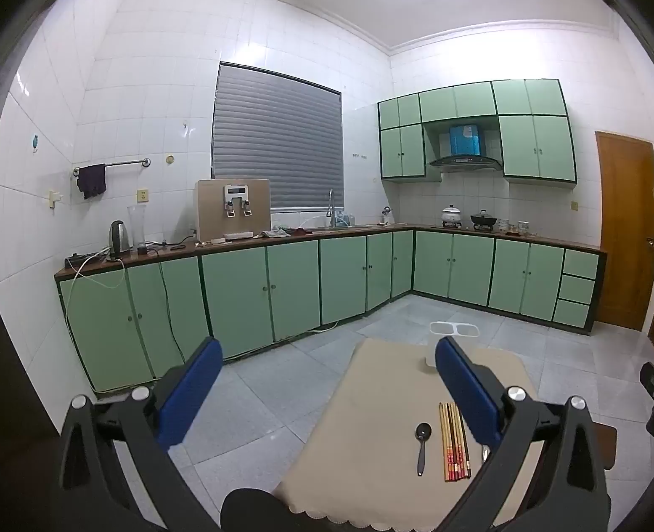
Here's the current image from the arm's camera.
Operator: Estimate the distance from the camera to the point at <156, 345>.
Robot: Around 1.21 m
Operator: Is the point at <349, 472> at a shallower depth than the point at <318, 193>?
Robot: Yes
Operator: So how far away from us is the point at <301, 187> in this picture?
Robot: Around 2.37 m
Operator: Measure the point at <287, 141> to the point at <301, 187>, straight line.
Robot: Around 0.47 m
